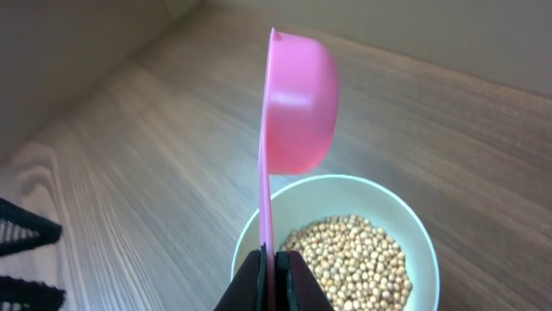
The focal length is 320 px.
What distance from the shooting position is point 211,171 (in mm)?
498

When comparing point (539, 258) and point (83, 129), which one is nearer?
point (539, 258)

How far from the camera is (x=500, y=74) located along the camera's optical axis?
15.84 inches

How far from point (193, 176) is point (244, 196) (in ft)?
0.35

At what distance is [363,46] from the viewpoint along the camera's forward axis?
0.54 meters

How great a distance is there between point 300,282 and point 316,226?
26.2 centimetres

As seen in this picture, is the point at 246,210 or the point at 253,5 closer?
the point at 246,210

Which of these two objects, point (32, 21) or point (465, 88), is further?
point (32, 21)

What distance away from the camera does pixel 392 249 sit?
11.54 inches

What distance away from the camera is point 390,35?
0.49 m

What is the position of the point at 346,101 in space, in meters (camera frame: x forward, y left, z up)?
(0.484, -0.108, 0.083)

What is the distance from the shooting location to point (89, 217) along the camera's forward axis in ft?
1.75

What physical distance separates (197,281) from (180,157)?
0.22 meters

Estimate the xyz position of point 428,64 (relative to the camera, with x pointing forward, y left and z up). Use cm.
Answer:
(47.1, -23.0, 13.7)

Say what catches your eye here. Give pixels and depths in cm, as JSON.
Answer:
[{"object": "scoop", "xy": [298, 102], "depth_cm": 12.9}, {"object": "bowl", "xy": [410, 233], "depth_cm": 26.5}]

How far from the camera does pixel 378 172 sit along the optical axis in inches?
15.74

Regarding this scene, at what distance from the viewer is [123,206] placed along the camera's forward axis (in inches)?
20.54

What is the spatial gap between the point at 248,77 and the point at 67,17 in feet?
1.55
